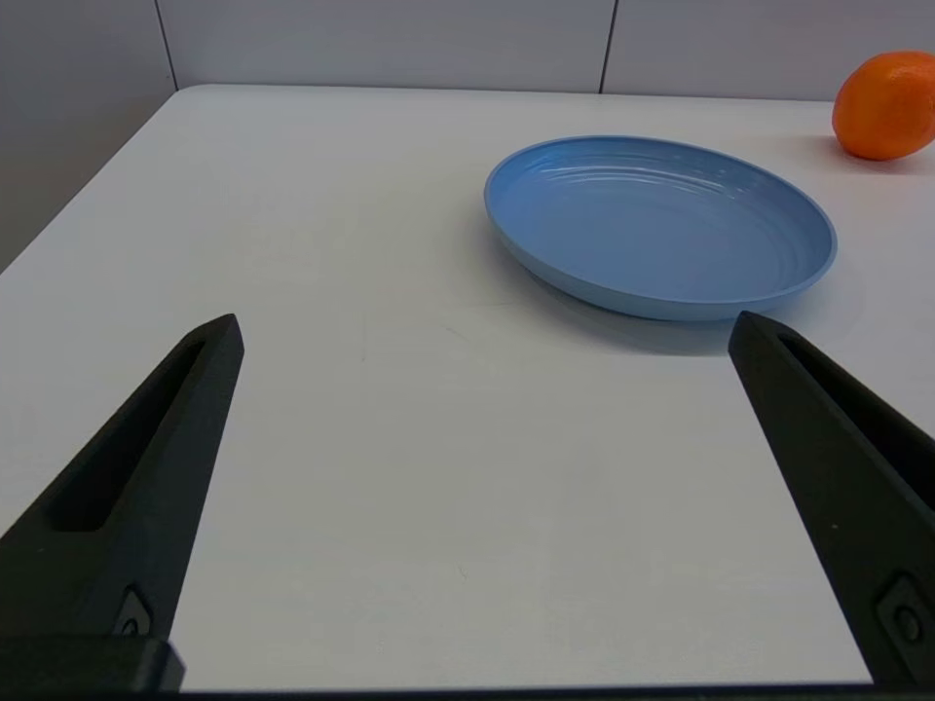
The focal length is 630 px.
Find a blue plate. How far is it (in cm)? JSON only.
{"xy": [661, 227], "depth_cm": 39.7}
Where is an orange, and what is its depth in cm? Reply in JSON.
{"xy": [894, 105], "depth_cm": 44.9}
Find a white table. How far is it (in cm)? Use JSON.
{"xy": [360, 467], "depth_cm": 25.5}
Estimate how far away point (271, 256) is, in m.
0.371
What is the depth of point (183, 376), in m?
0.101
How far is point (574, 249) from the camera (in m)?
0.376
